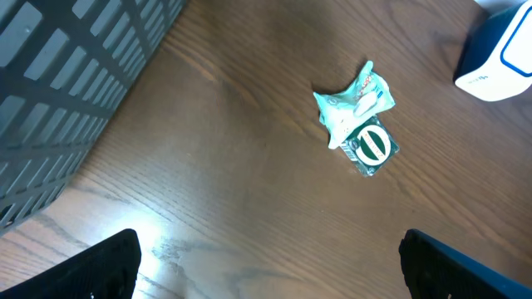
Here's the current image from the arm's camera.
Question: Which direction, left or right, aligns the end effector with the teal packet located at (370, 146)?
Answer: right

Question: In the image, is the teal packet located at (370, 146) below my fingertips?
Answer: no

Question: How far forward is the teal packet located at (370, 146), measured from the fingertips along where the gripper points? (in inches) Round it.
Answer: 11

